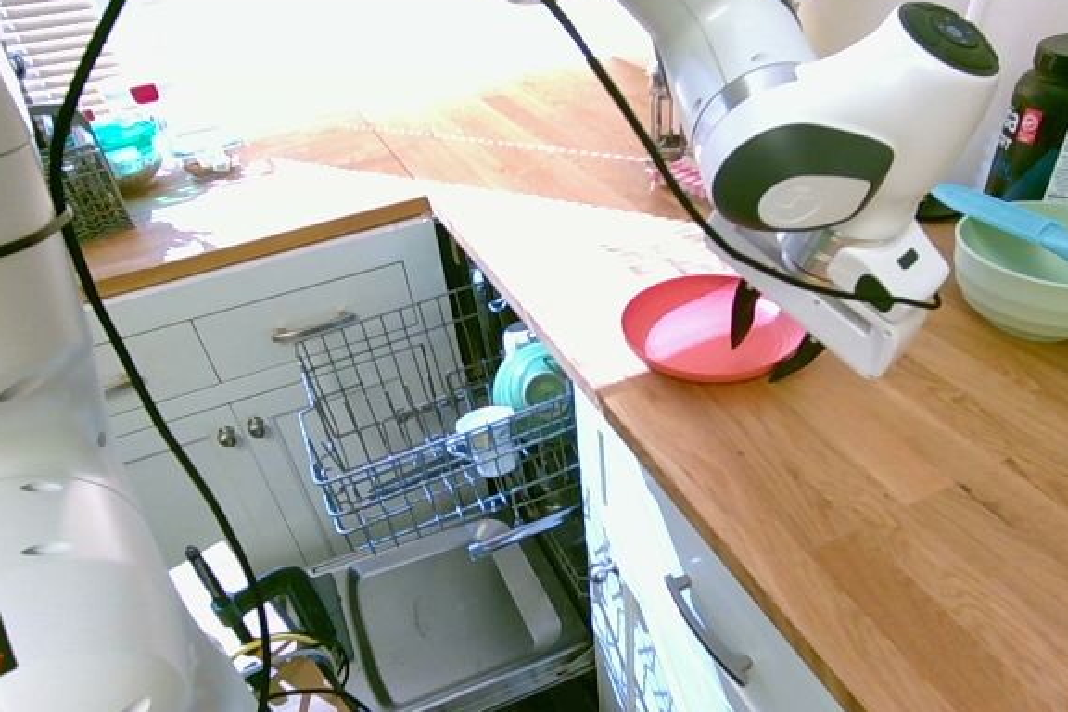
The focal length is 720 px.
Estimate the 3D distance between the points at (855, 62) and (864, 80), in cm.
1.3
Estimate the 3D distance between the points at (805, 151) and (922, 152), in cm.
8.6
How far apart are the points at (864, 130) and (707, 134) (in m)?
0.093
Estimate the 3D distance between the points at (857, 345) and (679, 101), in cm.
24.5
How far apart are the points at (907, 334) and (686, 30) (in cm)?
27.5
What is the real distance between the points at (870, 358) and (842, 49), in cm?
24.8
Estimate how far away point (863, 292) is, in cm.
53.9
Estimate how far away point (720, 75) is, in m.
0.458
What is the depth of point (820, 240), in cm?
53.1
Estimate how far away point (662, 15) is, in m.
0.469
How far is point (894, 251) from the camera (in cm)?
52.9
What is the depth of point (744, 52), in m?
0.454
